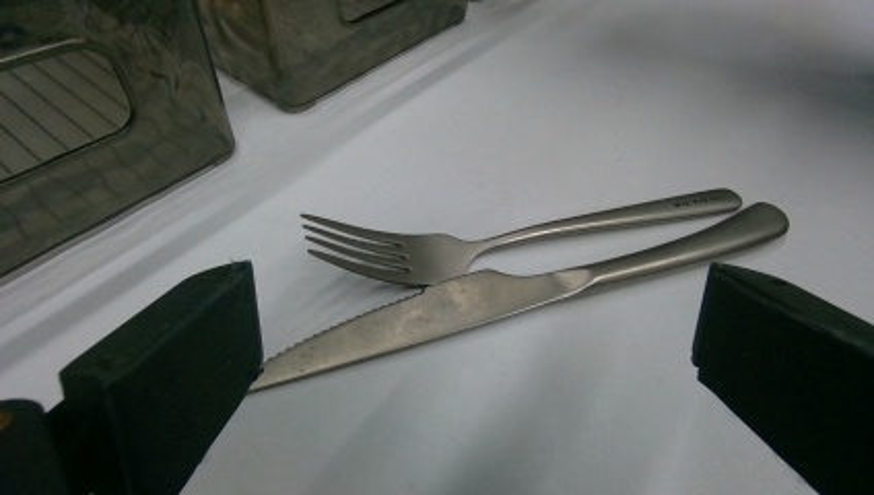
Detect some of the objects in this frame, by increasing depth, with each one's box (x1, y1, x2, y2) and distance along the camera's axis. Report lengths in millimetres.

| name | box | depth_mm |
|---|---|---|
| silver metal knife | [249, 202, 789, 392] | 156 |
| silver metal fork | [301, 190, 742, 287] | 163 |
| transparent gray plastic bin | [198, 0, 468, 111] | 196 |
| transparent gray plastic bin | [0, 0, 233, 274] | 206 |

